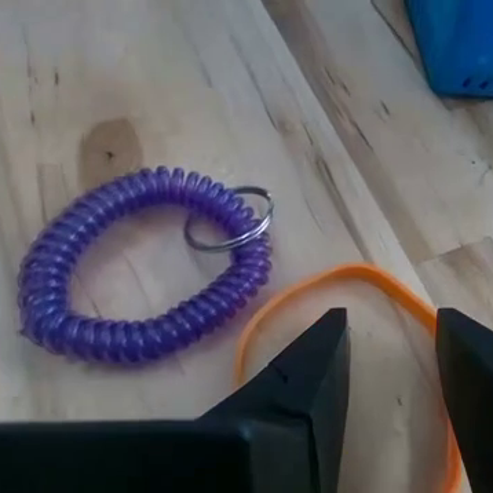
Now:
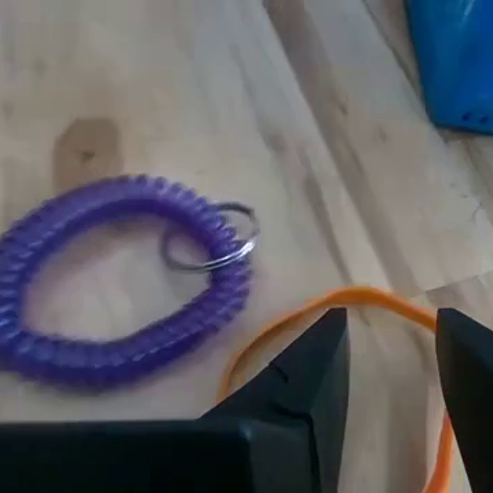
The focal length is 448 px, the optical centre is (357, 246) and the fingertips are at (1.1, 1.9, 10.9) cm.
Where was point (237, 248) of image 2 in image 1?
[255, 226]
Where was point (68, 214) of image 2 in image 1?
[97, 209]
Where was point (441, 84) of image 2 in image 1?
[439, 53]
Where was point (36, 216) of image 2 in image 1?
[69, 214]
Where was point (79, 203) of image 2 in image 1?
[106, 198]
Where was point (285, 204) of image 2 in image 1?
[297, 182]
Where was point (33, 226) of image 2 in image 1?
[67, 223]
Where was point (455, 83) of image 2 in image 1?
[452, 49]
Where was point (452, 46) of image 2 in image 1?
[446, 12]
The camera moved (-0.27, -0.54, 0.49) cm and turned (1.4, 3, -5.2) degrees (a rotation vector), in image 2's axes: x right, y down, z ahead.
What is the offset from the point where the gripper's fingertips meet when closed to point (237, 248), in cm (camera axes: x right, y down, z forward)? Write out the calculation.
Match in image 1: (255, 226)
Lens distortion: small
Corrected for the turn = (255, 226) rotated by (-1.4, -3, 5.2) degrees = (232, 226)
Shift in y = 226 - 248 = -22 px
Pixels from centre = 226 - 246 = -20 px
Depth = (focal length · move down - pixels from centre · move ahead) / shift = (448 · (-0.54) - (-20) · 0.49) / (-22) = (-241.92 - (-9.8)) / (-22) = -232.12 / (-22) = 10.6 cm
Right of the camera = (x - centre x) · depth / focal length = (237 - 357) · 10.6 / 448 = -2.8 cm
Down from the camera = (y - centre y) · depth / focal length = (248 - 246) · 10.6 / 448 = 0.0 cm
From the fingertips = (right, down, depth) - fingertips = (-2.8, 0.0, 10.6) - (1.1, 1.9, 10.9) = (-3.9, -1.9, -0.3) cm
Between the fingers? no
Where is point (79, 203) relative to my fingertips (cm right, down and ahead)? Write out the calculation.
Match in image 1: (106, 198)
Lens distortion: small
Corrected for the turn = (106, 198) rotated by (-1.4, -3, 5.2) degrees = (80, 183)
Shift in y = 183 - 203 = -20 px
Pixels from centre = 183 - 246 = -63 px
Depth = (focal length · move down - pixels from centre · move ahead) / shift = (448 · (-0.54) - (-63) · 0.49) / (-20) = (-241.92 - (-30.87)) / (-20) = -211.05 / (-20) = 10.6 cm
Right of the camera = (x - centre x) · depth / focal length = (79 - 357) · 10.6 / 448 = -6.6 cm
Down from the camera = (y - centre y) · depth / focal length = (203 - 246) · 10.6 / 448 = -1.0 cm
From the fingertips = (right, down, depth) - fingertips = (-6.6, -1.0, 10.6) - (1.1, 1.9, 10.9) = (-7.7, -2.9, -0.3) cm
Between the fingers? no
